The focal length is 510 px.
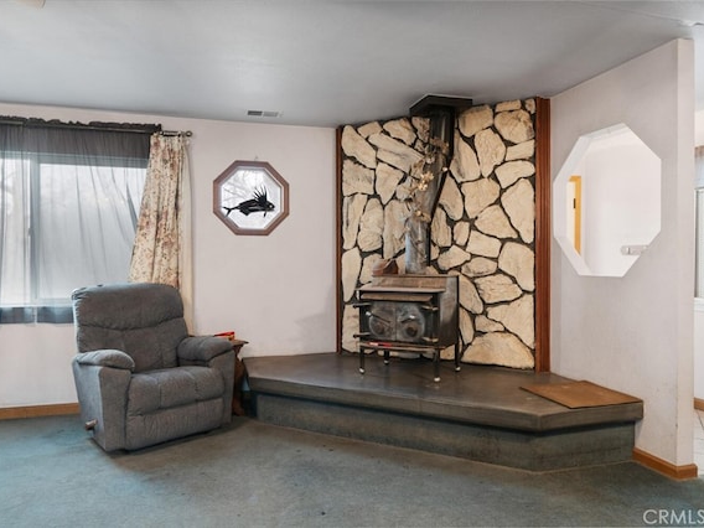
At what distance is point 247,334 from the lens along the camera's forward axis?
445 centimetres

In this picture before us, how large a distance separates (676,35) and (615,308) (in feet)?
5.12

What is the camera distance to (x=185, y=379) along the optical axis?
3.31 metres

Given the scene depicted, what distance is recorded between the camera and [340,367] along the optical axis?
392 centimetres

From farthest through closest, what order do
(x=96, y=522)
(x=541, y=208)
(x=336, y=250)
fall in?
(x=336, y=250)
(x=541, y=208)
(x=96, y=522)

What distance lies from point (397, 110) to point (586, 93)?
1409 millimetres

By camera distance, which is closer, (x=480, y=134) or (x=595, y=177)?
(x=480, y=134)

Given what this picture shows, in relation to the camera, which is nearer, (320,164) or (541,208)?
(541,208)

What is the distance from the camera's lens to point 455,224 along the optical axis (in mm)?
4088

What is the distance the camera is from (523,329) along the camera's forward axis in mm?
3759

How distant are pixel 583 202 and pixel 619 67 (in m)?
2.18

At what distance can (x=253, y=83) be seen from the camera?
3.42 m

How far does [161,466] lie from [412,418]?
1.50m

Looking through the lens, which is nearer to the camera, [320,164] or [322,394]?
[322,394]

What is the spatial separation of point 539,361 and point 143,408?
273 cm

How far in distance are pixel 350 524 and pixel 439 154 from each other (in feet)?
8.80

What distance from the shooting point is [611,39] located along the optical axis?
268 cm

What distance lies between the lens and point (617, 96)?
309cm

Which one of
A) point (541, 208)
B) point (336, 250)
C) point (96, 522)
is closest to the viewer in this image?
point (96, 522)

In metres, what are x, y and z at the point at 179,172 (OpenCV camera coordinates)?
(-1.42, -0.75, 4.21)

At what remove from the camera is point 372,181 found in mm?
4442

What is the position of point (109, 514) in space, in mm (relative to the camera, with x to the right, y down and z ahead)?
(-1130, 1172, 2395)

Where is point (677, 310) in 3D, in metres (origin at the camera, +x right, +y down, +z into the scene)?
(1.74, 0.25, 2.68)
